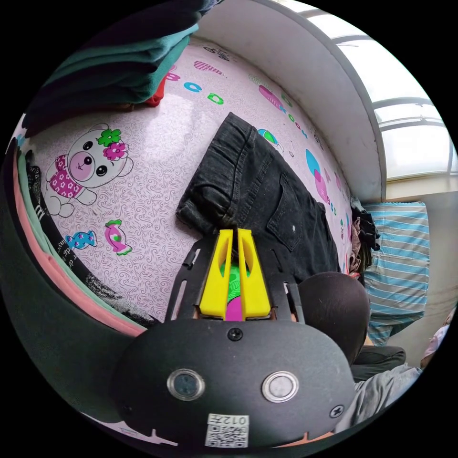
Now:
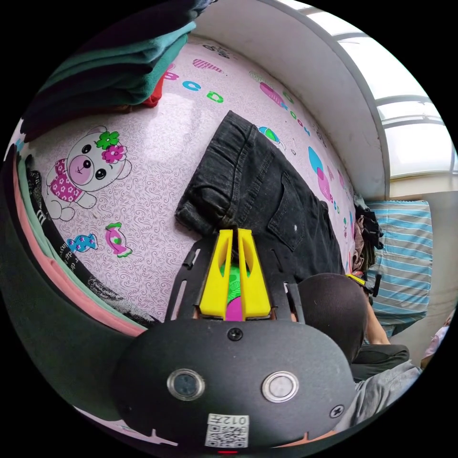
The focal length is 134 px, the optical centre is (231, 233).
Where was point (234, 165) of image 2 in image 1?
[235, 166]
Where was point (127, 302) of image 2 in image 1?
[126, 301]
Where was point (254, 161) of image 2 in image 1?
[253, 162]
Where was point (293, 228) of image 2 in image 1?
[291, 228]
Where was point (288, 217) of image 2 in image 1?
[287, 217]
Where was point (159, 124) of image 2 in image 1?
[161, 124]
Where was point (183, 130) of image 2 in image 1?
[185, 130]
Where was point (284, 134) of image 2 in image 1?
[282, 137]
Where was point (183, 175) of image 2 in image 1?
[185, 174]
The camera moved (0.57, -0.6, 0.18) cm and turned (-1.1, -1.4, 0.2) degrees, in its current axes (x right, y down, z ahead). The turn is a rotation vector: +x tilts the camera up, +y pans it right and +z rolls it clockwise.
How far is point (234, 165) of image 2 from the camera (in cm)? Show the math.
Match in image 1: (235, 166)
Lens distortion: small
With the camera's turn undone = (235, 166) rotated by (1.1, 1.4, -0.2) degrees = (238, 163)
Shift in x = 238 - 234 = 4 px, too small to triangulate
Estimated depth ≈ 21.5 cm
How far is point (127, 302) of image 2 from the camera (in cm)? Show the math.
Match in image 1: (126, 301)
Lens distortion: too large to triangulate
Estimated depth ≈ 13.4 cm
